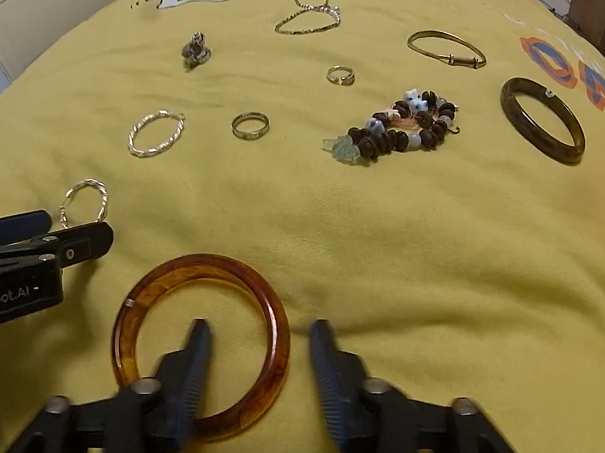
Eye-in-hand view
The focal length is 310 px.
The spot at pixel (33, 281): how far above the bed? About 3.8 cm
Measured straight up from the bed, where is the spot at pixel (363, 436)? About 2.6 cm
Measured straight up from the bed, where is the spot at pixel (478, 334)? About 0.0 cm
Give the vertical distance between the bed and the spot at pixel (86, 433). About 4.0 cm
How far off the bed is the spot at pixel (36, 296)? About 3.4 cm
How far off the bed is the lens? About 10.7 cm
